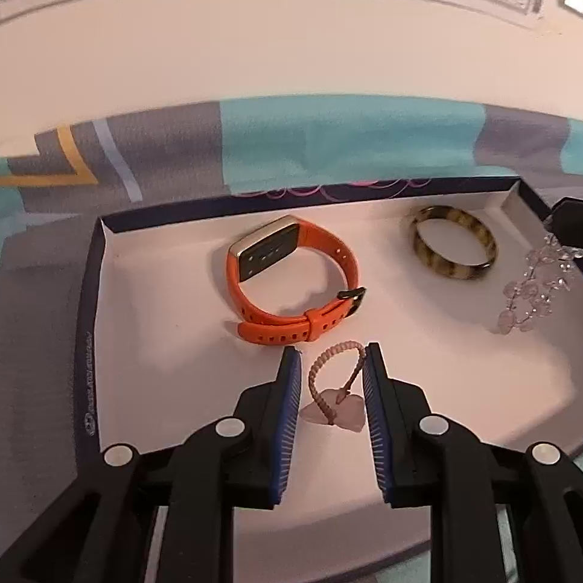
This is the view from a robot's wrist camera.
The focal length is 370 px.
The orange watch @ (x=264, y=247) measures 7 cm across.
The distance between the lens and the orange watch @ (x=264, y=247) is 19 cm.
